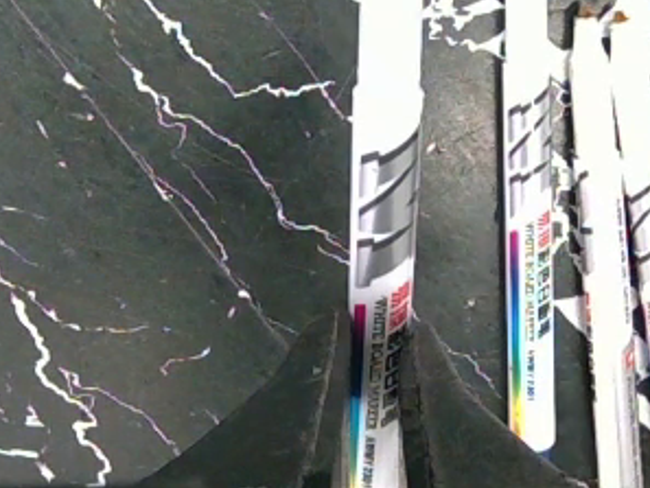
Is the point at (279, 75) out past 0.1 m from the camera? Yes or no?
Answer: Yes
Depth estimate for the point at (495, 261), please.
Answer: Around 19.5 cm
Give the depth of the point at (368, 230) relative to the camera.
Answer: Around 13.7 cm
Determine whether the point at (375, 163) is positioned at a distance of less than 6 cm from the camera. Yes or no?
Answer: No
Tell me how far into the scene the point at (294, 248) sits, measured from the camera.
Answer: Around 19.4 cm
